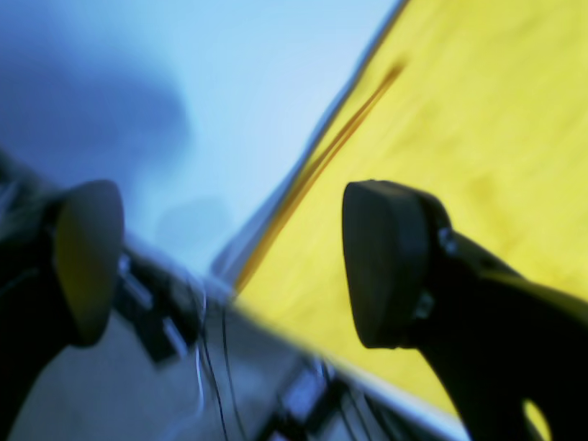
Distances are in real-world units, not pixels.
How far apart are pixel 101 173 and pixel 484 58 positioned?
21.3cm

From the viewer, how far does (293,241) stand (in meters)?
0.21

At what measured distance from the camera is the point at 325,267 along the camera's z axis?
213mm

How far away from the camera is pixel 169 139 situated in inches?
7.89

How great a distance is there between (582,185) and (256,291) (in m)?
0.19

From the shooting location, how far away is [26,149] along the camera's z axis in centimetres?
18.3

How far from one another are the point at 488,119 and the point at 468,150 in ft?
0.07

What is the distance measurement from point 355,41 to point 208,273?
0.15 meters

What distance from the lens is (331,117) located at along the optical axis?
21.2cm

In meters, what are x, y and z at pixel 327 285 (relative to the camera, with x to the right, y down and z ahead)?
(0.017, 0.034, 0.214)

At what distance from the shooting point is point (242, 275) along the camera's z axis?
207mm

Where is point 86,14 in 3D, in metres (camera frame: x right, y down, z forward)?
(-0.105, -0.105, 0.184)

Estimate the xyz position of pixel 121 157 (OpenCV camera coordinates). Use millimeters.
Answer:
(-90, -33, 195)

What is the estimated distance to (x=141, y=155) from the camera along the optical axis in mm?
197

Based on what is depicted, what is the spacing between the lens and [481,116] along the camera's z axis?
0.22m

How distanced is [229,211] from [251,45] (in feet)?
0.29

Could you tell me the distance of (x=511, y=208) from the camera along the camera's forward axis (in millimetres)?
228

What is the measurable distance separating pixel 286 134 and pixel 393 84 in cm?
6.3
